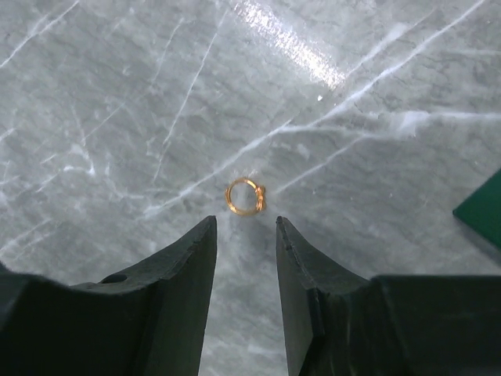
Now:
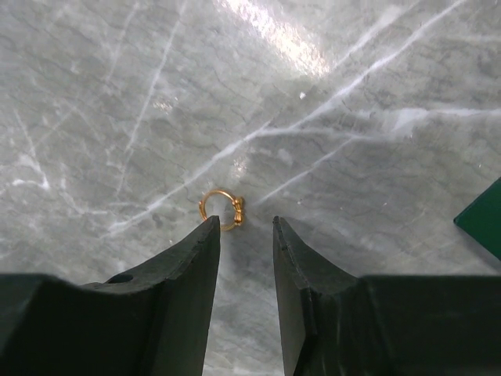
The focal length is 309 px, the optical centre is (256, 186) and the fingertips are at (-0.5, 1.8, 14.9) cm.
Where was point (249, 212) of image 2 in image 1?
[269, 199]
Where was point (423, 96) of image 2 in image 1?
[425, 101]
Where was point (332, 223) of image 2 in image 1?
[343, 212]
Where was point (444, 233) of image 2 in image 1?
[443, 223]
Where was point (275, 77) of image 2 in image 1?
[297, 82]
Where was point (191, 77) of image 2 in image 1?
[224, 81]
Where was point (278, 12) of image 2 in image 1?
[301, 28]
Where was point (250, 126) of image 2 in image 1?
[273, 123]
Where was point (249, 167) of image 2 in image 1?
[271, 159]
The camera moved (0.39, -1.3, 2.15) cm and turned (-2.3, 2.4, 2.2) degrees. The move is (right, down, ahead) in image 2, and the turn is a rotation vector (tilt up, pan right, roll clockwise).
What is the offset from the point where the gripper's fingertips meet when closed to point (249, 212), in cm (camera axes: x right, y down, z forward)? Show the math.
Match in image 1: (269, 199)
Lens distortion: small
With the camera's turn undone = (269, 199) rotated by (2.3, -2.4, -2.2) degrees = (256, 186)
Shift in y = 186 − 212 = -26 px
Pixels from centre = 186 − 186 = 0 px
Depth = (focal length × move down − pixels from centre × move ahead) ÷ shift = (309 × (-1.3) − 0 × 2.15) ÷ (-26) = (-401.7 − 0) ÷ (-26) = -401.7 ÷ (-26) = 15.4 cm
Right of the camera = (x − centre x) × depth ÷ focal length = (249 − 256) × 15.4 ÷ 309 = -0.3 cm
Down from the camera = (y − centre y) × depth ÷ focal length = (212 − 186) × 15.4 ÷ 309 = 1.3 cm
Offset = (right, down, depth) − fingertips = (-0.3, 1.3, 15.4) − (-0.5, 1.8, 14.9) = (0.2, -0.5, 0.5) cm
Would the fingertips close on that exact spot? maybe
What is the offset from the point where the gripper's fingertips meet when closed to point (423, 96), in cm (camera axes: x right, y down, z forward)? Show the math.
Match in image 1: (425, 101)
Lens distortion: small
With the camera's turn undone = (425, 101) rotated by (2.3, -2.4, -2.2) degrees = (407, 83)
Shift in x = 407 − 423 = -16 px
Pixels from centre = 407 − 256 = 151 px
Depth = (focal length × move right − pixels from centre × move ahead) ÷ shift = (309 × 0.39 − 151 × 2.15) ÷ (-16) = (120.51 − 324.65) ÷ (-16) = -204.14 ÷ (-16) = 12.8 cm
Right of the camera = (x − centre x) × depth ÷ focal length = (423 − 256) × 12.8 ÷ 309 = 6.9 cm
Down from the camera = (y − centre y) × depth ÷ focal length = (96 − 186) × 12.8 ÷ 309 = -3.7 cm
Offset = (right, down, depth) − fingertips = (6.9, -3.7, 12.8) − (-0.5, 1.8, 14.9) = (7.4, -5.5, -2.1) cm
Would the fingertips close on that exact spot? no
